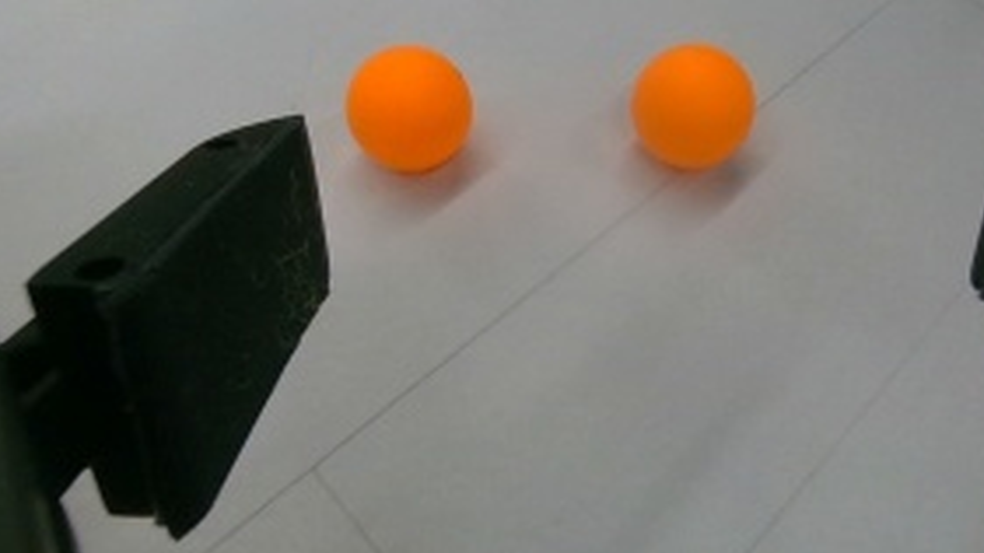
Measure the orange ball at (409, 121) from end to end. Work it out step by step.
True size ≈ 3.9 cm
Endpoints: (409, 47), (409, 173)
Size in pixels = 173 − 47 = 126 px
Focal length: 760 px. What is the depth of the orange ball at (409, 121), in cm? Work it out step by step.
Distance from the camera = focal length × true size / size in pixels = 760 × 3.9 / 126 = 23.5 cm
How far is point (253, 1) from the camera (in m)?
0.312
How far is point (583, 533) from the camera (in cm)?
18.5
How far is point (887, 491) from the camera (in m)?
0.192
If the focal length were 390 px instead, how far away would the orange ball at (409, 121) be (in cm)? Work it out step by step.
Distance from the camera = focal length × true size / size in pixels = 390 × 3.9 / 126 = 12.1 cm
